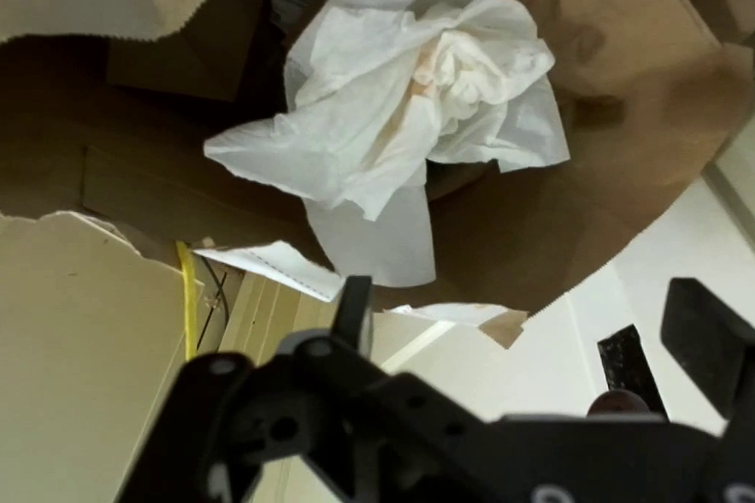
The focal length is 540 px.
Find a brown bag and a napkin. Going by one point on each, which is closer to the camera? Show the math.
Brown bag: pixel (601, 215), depth ≈ 35.2 cm
Napkin: pixel (410, 119), depth ≈ 24.3 cm
Compare the depths: 24.3 < 35.2
Closer to the camera: napkin
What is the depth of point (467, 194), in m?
0.39
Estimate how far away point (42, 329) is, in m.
1.14
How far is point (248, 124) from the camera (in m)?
0.22
